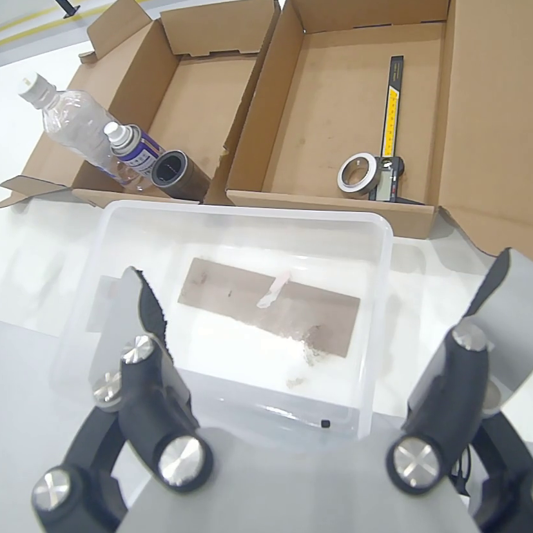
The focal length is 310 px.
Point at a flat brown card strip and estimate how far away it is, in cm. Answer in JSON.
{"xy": [272, 306], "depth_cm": 34.1}
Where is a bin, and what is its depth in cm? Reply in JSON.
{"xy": [249, 212], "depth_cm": 28.7}
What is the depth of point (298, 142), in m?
0.40
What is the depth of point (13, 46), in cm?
273.9
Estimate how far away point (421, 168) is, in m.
0.34
